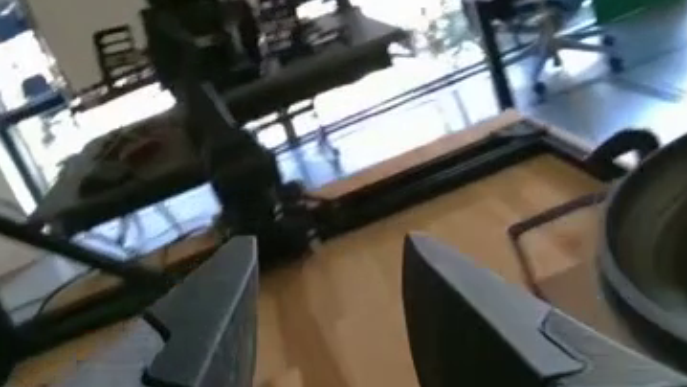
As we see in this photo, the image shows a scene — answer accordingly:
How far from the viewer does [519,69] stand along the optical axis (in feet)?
11.723

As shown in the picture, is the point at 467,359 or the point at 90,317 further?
the point at 90,317

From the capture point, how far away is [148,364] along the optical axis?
6.1 cm

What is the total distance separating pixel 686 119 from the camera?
8.740 ft

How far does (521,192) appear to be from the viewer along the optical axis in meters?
0.742

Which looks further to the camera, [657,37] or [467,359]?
[657,37]

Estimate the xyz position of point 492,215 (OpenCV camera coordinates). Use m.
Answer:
(0.164, 0.023, 0.718)

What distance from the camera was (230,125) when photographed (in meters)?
0.748

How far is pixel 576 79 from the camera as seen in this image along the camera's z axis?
3.404 meters

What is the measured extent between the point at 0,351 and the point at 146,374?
2.727ft

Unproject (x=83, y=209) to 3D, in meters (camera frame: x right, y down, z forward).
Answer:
(-0.467, 0.030, 1.071)

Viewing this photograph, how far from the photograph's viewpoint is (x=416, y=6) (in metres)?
3.591

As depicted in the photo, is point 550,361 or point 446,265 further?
point 446,265

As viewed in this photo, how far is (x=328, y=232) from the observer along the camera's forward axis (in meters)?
0.793

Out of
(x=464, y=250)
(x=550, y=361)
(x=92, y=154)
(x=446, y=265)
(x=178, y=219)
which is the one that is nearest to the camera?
(x=550, y=361)

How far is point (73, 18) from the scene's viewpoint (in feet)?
10.014

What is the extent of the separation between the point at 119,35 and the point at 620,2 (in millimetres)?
3755

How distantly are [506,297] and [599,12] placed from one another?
4025 millimetres

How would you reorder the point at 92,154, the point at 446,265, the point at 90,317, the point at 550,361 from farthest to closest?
the point at 92,154 > the point at 90,317 > the point at 446,265 > the point at 550,361

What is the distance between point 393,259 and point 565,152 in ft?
0.810

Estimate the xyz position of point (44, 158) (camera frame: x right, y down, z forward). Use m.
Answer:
(-1.818, -0.212, 3.591)

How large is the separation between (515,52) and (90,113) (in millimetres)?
2454

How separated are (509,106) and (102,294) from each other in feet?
8.084
